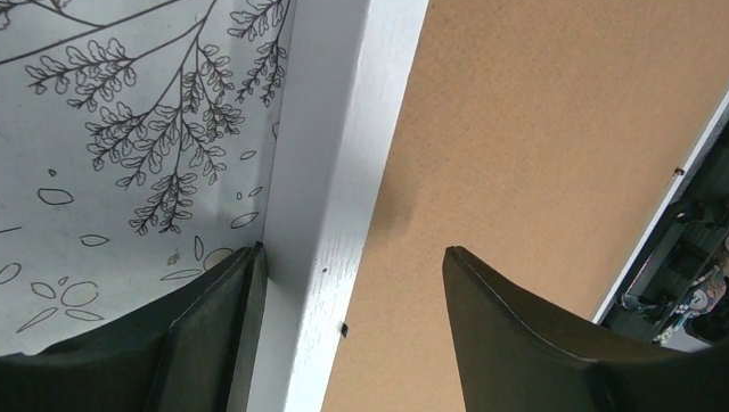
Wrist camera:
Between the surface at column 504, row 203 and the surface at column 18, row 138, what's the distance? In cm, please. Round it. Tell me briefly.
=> About 17 cm.
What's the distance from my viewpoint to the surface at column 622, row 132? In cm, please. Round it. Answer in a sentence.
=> I'd estimate 24 cm.
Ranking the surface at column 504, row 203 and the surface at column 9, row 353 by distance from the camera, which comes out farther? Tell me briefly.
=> Looks like the surface at column 504, row 203.
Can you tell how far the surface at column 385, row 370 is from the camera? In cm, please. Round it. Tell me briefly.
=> Close to 21 cm.
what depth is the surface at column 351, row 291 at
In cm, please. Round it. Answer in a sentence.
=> The surface at column 351, row 291 sits about 15 cm away.
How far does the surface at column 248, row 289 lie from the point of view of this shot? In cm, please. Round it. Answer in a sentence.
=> Its depth is about 12 cm.
